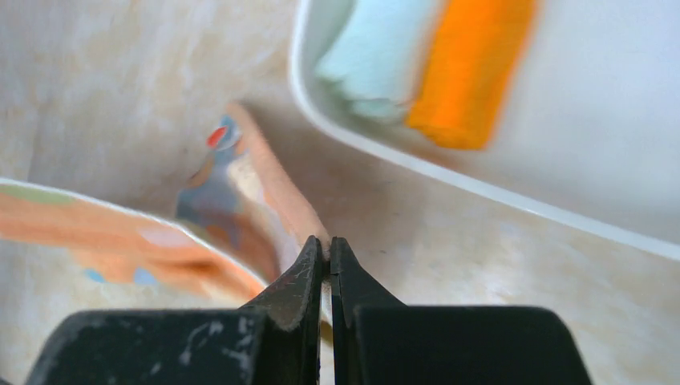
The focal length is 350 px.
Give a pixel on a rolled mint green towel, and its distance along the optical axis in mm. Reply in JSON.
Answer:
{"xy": [373, 52], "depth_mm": 249}

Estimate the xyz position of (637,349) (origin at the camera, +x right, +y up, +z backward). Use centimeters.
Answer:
(22.2, -11.5, -25.6)

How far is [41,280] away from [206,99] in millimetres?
298

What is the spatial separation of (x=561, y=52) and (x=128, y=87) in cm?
41.3

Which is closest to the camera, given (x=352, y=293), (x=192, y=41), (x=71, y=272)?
(x=352, y=293)

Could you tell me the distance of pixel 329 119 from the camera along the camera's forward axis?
235 mm

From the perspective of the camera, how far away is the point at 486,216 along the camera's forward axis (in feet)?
0.926

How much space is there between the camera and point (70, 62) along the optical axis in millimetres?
390

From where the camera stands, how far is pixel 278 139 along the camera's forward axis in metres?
0.327

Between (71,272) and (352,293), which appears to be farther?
(71,272)

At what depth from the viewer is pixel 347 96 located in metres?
0.257

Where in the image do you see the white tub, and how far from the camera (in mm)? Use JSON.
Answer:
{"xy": [481, 188], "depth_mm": 208}

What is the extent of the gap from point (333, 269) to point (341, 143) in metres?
0.219

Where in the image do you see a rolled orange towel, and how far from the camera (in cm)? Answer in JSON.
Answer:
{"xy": [473, 64], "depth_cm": 22.8}

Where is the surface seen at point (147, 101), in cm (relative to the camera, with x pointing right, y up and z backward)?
(-20.5, 9.9, -36.4)

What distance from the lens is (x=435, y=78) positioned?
0.780ft

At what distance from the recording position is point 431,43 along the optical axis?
24.3 centimetres

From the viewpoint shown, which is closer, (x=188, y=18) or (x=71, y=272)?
(x=188, y=18)

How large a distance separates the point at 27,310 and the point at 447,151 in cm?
50.7

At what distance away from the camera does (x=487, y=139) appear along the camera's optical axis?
0.258 meters
